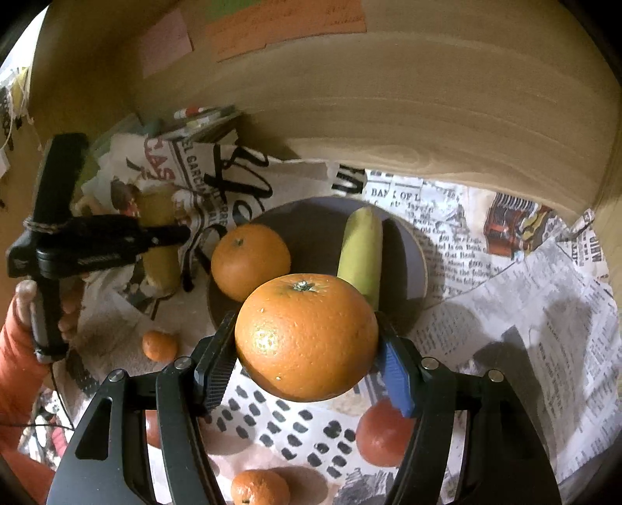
<question>Depth estimate for the point at (469, 173), please. No need to be exact.</question>
<answer>0.22 metres</answer>
<question>What distance is the spotted cloth near (287, 424) from the camera at? No need to be exact.</question>
<answer>0.14 metres</answer>
<question>Of the two, the red fruit near (383, 437) and the wooden wall near (388, 96), which one is farther back?</question>
<answer>the wooden wall</answer>
<question>Is the separation between the plate near (311, 218) and the camera under 0.2 metres? True or false?</question>
<answer>false</answer>
<question>Say which is more distant from the camera: the point at (281, 142) or the point at (307, 248).</question>
<answer>the point at (281, 142)</answer>
